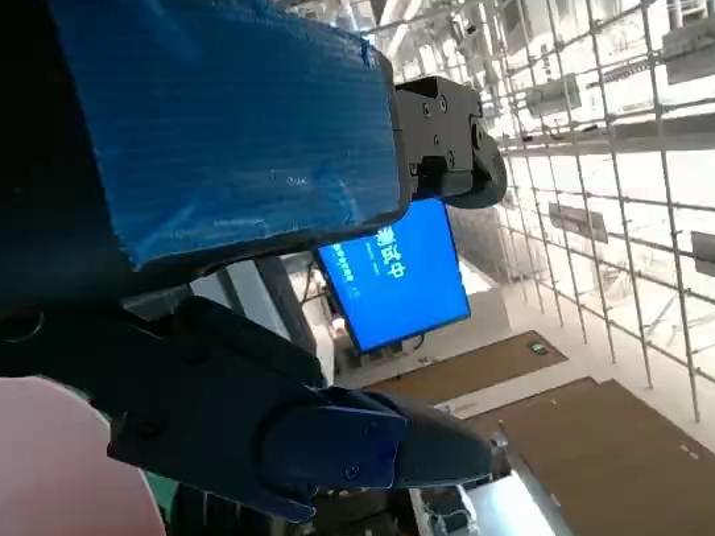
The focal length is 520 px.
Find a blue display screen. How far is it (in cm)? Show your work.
Location: (393, 273)
Edge pixels: (335, 298), (457, 253)
Span in the image = √((457 − 335)² + (298 − 253)²) = 130 px
Real span ≈ 34.0 cm
Depth = focal length × real span ÷ span in the image = 520 × 34.0 ÷ 130 = 136.0 cm
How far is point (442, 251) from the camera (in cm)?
134.8
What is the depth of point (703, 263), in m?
2.996
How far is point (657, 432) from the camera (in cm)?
291.9
